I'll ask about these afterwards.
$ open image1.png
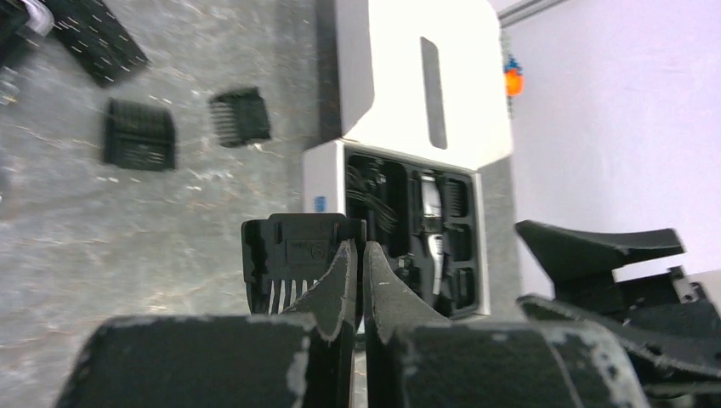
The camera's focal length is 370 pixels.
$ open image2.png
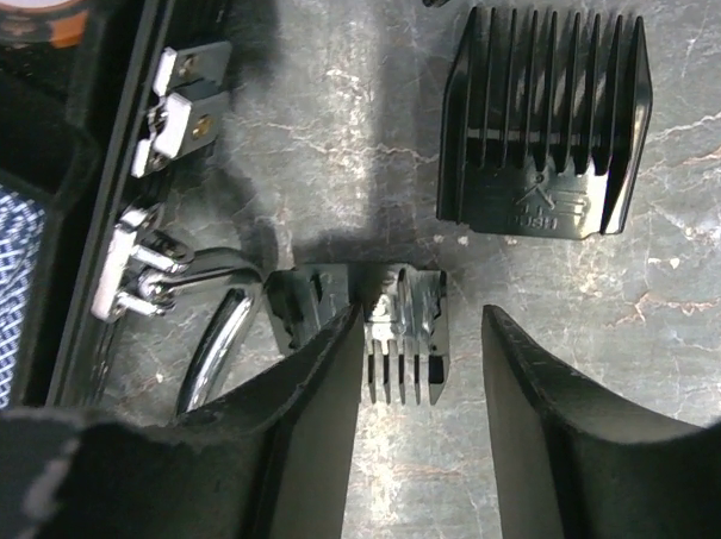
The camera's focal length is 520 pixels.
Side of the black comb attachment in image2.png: right.
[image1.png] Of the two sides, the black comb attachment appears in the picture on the left.
